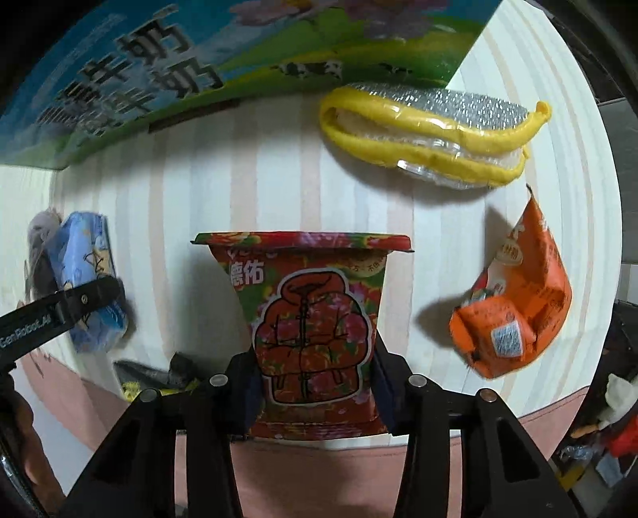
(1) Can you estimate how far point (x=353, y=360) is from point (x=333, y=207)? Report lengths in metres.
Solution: Somewhere around 0.064 metres.
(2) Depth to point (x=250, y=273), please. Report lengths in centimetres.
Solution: About 8.2 centimetres.
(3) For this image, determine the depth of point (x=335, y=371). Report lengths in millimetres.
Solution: I'd estimate 89 millimetres.
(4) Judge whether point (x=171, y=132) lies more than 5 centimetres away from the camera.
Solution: yep
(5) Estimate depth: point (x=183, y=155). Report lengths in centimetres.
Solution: It's 10.5 centimetres away.
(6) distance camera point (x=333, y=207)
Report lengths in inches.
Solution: About 4.1 inches from the camera.
